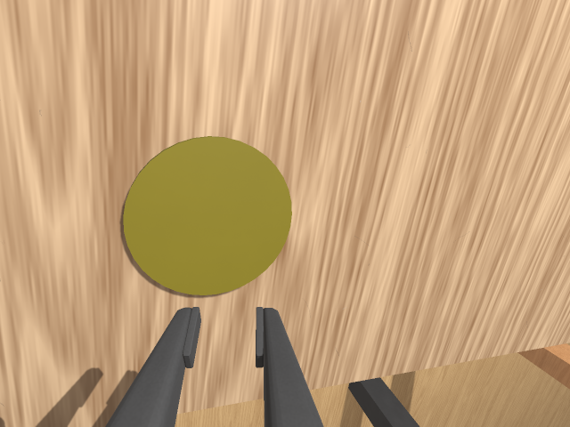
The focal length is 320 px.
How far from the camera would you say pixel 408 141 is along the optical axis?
22.5cm

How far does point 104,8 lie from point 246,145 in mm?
91

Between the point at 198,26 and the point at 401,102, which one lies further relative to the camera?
the point at 401,102

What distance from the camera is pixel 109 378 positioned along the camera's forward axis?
0.200 meters

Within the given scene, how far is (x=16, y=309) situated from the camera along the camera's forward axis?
0.165 metres

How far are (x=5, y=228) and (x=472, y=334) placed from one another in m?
0.391

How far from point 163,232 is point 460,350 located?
0.318 metres

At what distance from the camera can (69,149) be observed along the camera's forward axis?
151 mm

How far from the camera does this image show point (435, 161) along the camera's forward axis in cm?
24.0

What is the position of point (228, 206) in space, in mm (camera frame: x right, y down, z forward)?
(-35, -4, 188)

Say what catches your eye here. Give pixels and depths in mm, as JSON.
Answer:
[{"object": "coaster", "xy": [207, 215], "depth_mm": 185}]

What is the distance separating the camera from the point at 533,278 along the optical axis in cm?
33.6

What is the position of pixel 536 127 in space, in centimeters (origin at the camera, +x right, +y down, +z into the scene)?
(19.6, -6.8, 26.6)

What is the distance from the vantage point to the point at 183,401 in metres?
0.228

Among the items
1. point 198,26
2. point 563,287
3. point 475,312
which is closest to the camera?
point 198,26

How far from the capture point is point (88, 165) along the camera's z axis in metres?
0.156

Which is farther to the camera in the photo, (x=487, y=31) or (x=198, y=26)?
(x=487, y=31)

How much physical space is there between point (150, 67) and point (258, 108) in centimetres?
6.0
